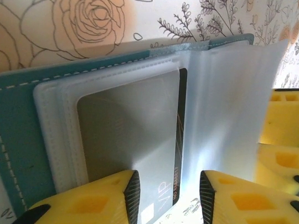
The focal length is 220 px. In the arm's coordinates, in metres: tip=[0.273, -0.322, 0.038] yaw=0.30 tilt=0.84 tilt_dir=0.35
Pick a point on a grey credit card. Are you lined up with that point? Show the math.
Grey credit card: at (133, 128)
Going straight down, the gripper lands at: (151, 167)
Error right in the image ≈ -0.006 m
Error up in the image ≈ 0.024 m
Image right, in the arm's axes = (cos(yaw), sin(yaw)) = (cos(0.30), sin(0.30)) = (0.955, 0.296)
Image up, in the arm's axes = (-sin(yaw), cos(yaw)) = (-0.296, 0.955)
Move = error right × image right + error up × image up = -0.006 × (0.955, 0.296) + 0.024 × (-0.296, 0.955) = (-0.013, 0.021) m
Target = tip + move = (0.273, -0.322) + (-0.013, 0.021) = (0.260, -0.301) m
Length of the move = √((-0.013)² + 0.021²) = 0.025 m
Lined up (within 0.02 m)? 0.025 ≥ 0.02, so no
